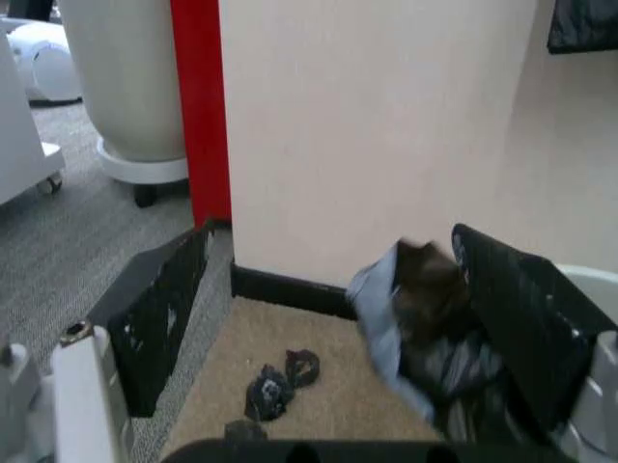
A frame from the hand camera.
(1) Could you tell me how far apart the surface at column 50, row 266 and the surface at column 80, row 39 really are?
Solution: That's roughly 40.3 cm.
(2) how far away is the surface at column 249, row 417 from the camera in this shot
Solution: The camera is 48.3 cm from the surface at column 249, row 417.
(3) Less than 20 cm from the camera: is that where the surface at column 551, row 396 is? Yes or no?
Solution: yes
